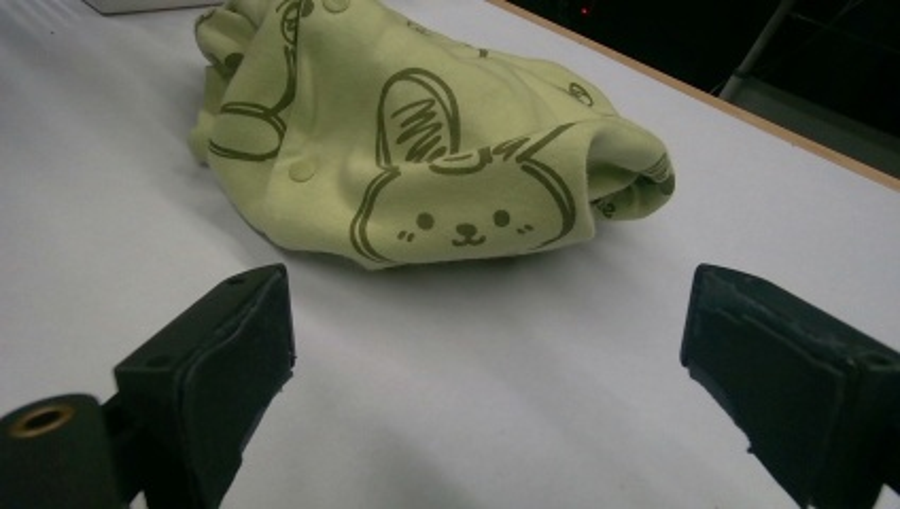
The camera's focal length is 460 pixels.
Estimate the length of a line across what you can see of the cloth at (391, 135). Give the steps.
Physical size ≈ 18.3 cm
Edges: (192, 135), (656, 135)
Apparent size = 656 - 192 = 464 px
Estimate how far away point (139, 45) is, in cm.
26.6
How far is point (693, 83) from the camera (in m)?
1.632
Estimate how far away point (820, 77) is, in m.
1.455
